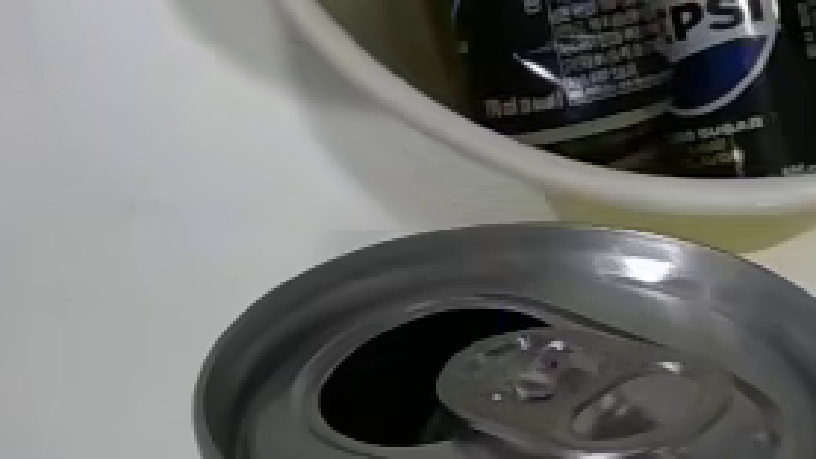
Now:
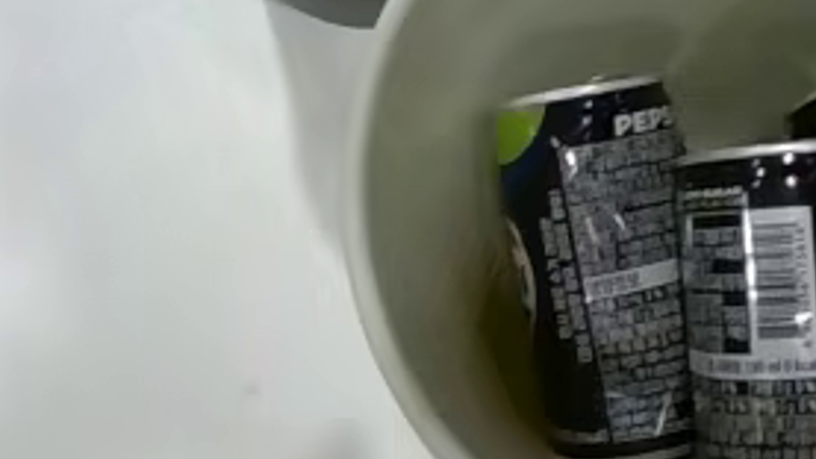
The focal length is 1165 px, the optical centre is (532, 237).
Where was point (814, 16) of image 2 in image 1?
out of view
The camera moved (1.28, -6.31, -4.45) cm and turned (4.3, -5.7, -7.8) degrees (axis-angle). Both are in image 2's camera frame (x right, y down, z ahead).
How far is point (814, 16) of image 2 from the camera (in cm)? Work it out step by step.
Same point in image 1: out of view, so can't triangulate
Estimated depth ~ 38.1 cm
